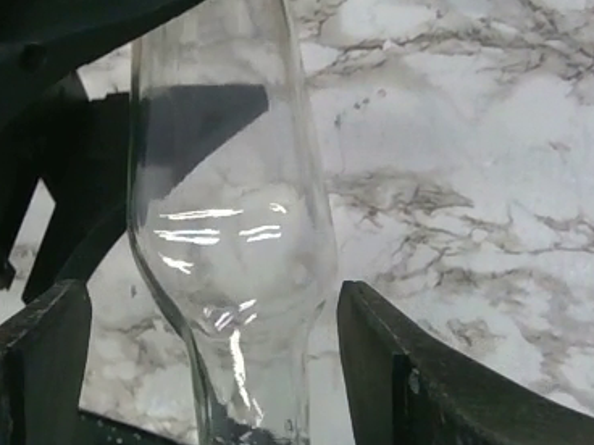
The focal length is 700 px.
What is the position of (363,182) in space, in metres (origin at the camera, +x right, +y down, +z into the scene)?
(0.046, -0.028, 0.496)

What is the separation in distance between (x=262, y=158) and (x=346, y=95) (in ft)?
1.014

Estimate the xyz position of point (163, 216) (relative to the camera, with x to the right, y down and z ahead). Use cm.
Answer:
(-3.9, -0.2, 20.3)

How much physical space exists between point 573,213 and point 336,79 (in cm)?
18.5

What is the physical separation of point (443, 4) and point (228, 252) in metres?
0.373

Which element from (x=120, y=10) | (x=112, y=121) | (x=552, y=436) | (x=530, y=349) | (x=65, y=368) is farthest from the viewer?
(x=530, y=349)

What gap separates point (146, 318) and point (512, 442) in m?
0.468

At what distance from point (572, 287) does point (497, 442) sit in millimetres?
425

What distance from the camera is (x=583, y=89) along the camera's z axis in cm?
47.8

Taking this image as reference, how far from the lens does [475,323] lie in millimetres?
467

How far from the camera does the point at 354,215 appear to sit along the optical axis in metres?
0.494

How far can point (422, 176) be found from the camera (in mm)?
489

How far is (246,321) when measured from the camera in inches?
7.45

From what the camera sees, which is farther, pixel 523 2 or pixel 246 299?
pixel 523 2

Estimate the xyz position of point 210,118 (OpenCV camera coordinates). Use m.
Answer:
(-0.028, -0.033, 0.219)

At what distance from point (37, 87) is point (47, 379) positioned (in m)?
0.116

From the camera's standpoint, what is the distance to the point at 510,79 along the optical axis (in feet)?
1.603

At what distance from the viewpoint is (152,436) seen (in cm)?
49.4

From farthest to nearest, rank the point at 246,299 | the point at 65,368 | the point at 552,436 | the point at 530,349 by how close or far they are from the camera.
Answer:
the point at 530,349
the point at 246,299
the point at 65,368
the point at 552,436

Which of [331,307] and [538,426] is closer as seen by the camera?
[538,426]

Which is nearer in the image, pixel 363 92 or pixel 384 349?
pixel 384 349

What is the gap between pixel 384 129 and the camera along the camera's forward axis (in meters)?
0.500

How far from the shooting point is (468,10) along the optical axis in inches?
19.77
